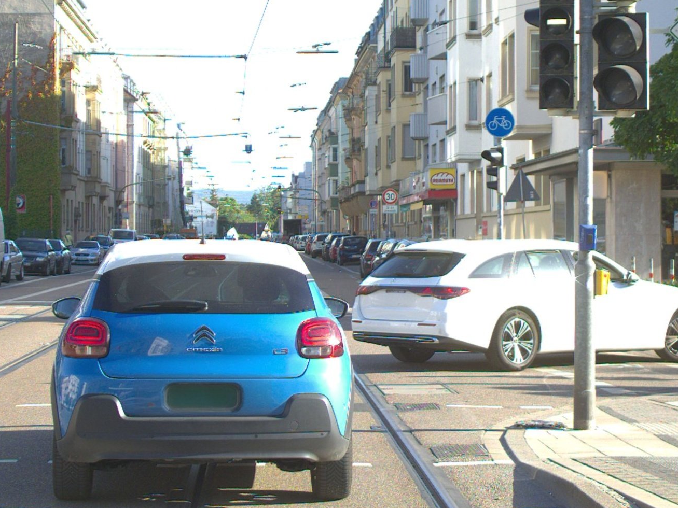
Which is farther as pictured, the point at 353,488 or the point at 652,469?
the point at 652,469

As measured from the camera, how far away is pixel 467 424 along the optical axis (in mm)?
14510

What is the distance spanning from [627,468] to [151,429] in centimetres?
354

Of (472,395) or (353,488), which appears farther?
(472,395)

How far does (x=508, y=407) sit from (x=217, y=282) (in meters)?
6.83

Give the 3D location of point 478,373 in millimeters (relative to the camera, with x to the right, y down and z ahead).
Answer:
(1561, 1328, 19954)

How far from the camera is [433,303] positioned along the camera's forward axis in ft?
64.1

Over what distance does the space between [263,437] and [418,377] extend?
9851 millimetres

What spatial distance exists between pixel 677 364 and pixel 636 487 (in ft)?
39.1

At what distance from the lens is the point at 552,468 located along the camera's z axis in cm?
1155

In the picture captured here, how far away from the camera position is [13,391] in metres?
17.2

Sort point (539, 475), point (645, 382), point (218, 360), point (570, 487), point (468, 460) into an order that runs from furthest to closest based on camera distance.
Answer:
point (645, 382)
point (468, 460)
point (539, 475)
point (570, 487)
point (218, 360)

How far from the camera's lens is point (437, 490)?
11038mm

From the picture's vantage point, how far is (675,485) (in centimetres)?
1028

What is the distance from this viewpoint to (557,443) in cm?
1303

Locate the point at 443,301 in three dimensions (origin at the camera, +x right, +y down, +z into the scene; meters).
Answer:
(1.14, 0.52, 19.50)

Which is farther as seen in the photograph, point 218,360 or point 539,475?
point 539,475

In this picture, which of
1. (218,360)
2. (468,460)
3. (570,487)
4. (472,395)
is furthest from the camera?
(472,395)

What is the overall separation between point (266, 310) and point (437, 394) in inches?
309

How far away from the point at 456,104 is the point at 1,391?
56.2m

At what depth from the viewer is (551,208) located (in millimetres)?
50560

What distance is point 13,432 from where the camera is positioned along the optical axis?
13572 millimetres

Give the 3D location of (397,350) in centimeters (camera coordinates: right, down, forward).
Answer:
(69, 113, 2104)
